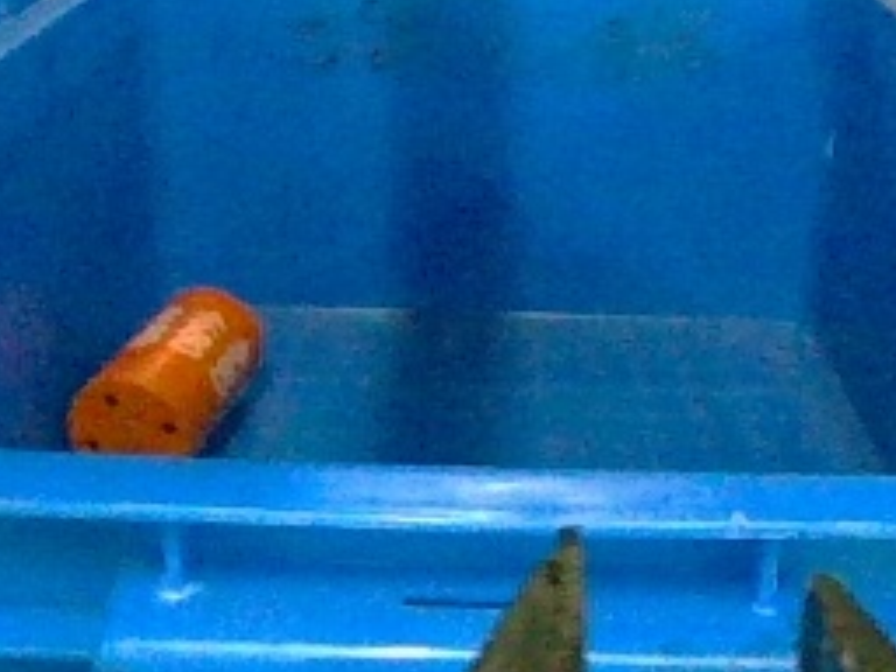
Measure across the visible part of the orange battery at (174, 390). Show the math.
Real span ≈ 4.2 cm
Edges: (128, 343), (212, 428)
Span in the image = √((212 − 128)² + (428 − 343)²) = 120 px
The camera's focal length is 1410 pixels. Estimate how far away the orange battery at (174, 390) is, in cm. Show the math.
Distance from the camera = focal length × real span / span in the image = 1410 × 4.2 / 120 = 49.4 cm
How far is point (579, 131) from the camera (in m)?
0.603
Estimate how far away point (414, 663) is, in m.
0.192
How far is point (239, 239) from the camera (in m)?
0.610
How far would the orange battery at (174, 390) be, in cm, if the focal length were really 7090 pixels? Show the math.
Distance from the camera = focal length × real span / span in the image = 7090 × 4.2 / 120 = 248.2 cm
